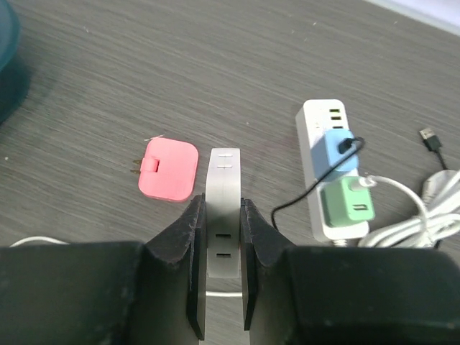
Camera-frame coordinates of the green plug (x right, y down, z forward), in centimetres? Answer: (10.0, 3.1, 24.1)
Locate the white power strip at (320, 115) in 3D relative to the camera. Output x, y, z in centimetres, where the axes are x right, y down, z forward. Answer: (10.1, -6.5, 31.9)
